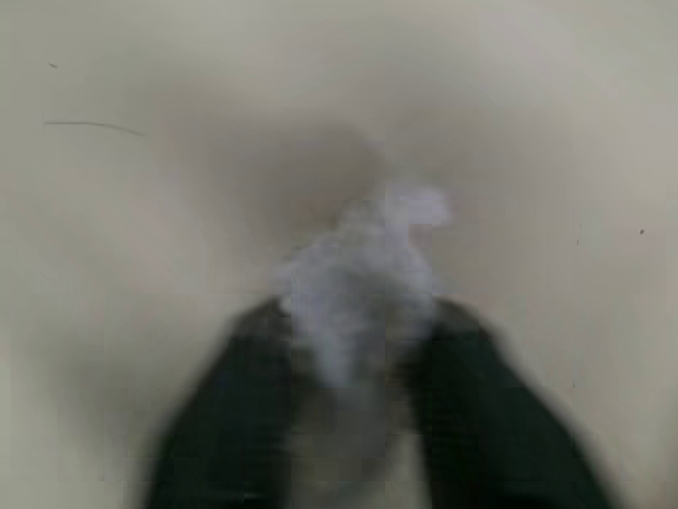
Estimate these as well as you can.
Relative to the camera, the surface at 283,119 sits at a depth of 122 mm.
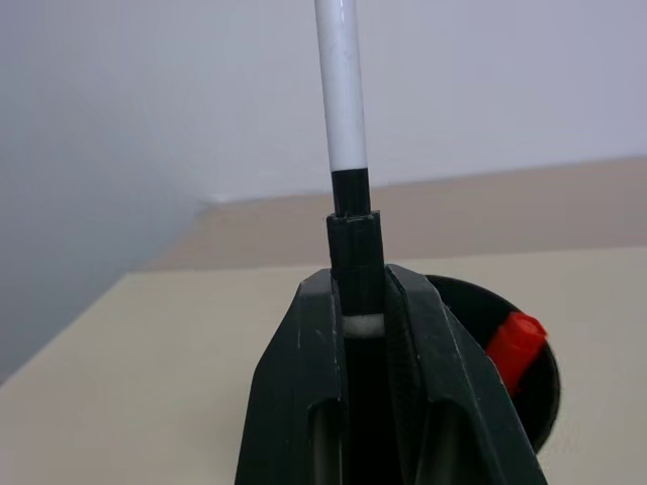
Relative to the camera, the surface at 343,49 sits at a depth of 84 mm.
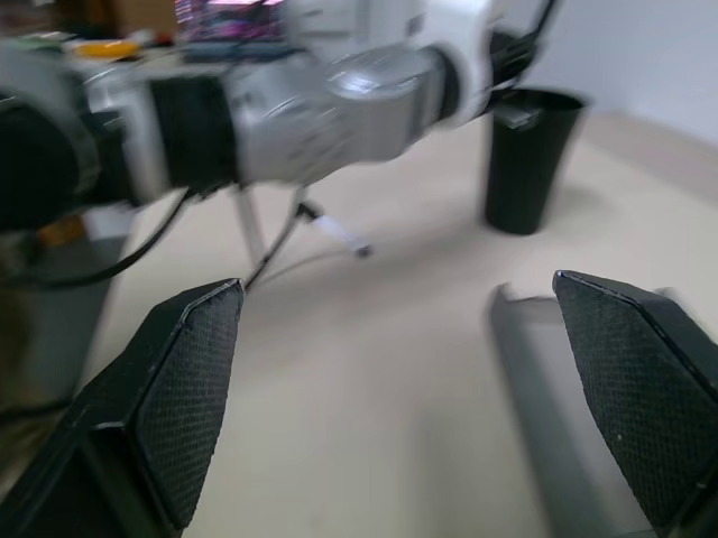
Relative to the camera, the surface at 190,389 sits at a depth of 71 mm.
